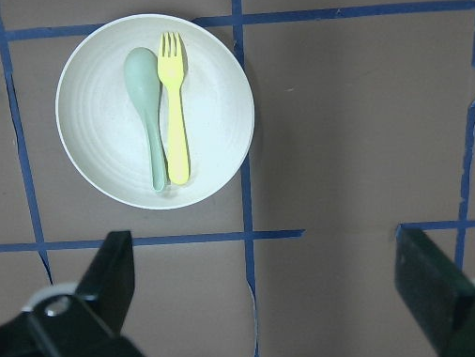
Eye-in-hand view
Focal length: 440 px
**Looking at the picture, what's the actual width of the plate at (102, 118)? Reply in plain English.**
The real width of the plate at (102, 118) is roughly 197 mm.

